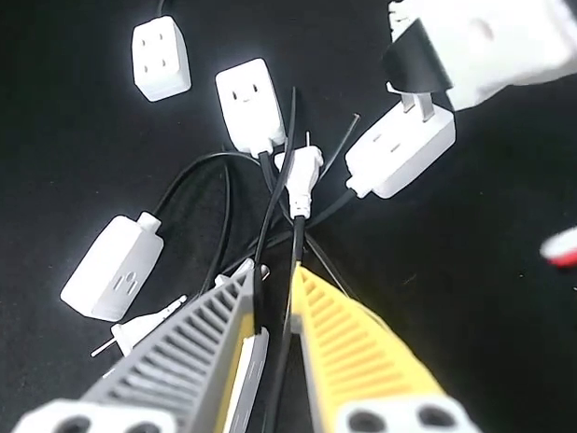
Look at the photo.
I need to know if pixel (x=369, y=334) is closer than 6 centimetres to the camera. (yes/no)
No
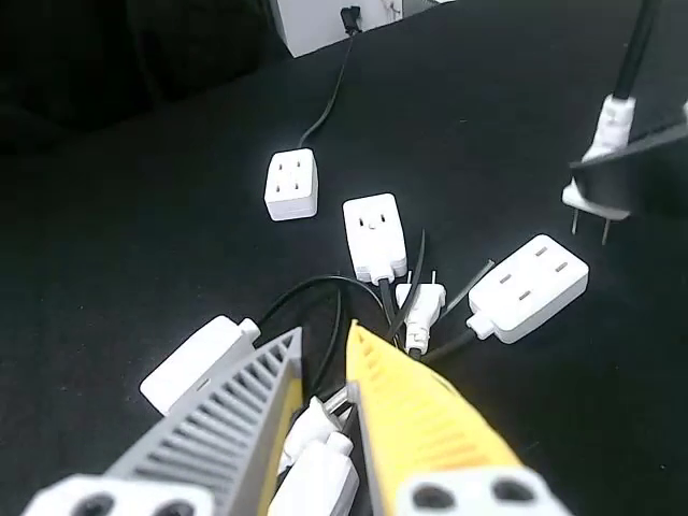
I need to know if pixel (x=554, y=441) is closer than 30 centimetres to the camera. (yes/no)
Yes
